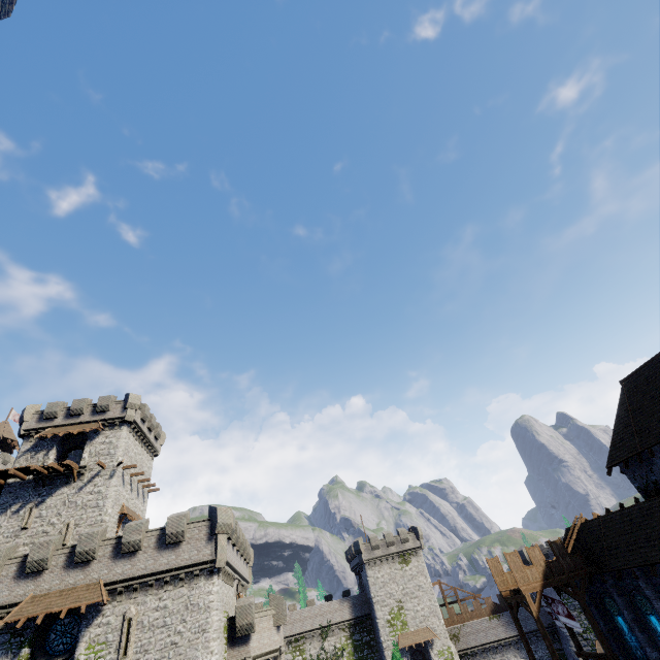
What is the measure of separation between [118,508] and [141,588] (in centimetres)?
1212

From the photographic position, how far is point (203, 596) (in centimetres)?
2323

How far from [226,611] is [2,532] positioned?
841 inches

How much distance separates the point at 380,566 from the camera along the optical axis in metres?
52.0

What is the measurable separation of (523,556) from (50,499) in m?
62.8

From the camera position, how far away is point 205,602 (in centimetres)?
2302

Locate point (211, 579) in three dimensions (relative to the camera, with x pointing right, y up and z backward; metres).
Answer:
(-8.53, -17.99, -23.84)

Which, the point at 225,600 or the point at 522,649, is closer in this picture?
the point at 225,600

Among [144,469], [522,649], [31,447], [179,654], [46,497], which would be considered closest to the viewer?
[179,654]

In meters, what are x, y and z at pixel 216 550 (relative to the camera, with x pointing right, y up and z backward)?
(-8.51, -16.45, -24.66)

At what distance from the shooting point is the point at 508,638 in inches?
1880

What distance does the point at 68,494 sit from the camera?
103ft

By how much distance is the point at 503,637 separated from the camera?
47.8m

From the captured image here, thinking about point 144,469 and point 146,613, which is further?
point 144,469

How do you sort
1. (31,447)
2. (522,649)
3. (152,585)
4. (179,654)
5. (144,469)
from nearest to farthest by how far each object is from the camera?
(179,654) < (152,585) < (31,447) < (144,469) < (522,649)

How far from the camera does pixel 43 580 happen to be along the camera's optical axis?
897 inches

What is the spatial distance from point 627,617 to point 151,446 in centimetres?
4765

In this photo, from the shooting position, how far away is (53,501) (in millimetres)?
30906

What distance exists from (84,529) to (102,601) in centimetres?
1079

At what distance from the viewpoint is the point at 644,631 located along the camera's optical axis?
22453 mm

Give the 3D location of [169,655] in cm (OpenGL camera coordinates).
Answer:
(-1030, -2089, -2119)

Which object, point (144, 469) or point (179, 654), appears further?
point (144, 469)

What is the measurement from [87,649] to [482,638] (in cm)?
5255
